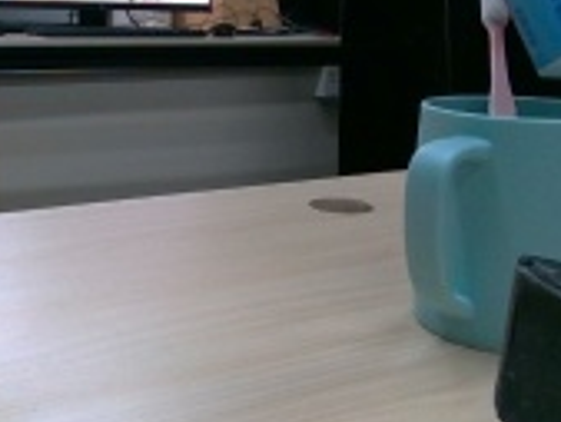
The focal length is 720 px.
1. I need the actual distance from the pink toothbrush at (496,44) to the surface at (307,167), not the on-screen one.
~156.2 centimetres
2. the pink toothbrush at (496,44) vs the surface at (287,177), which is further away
That's the surface at (287,177).
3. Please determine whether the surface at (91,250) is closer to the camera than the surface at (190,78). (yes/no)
Yes.
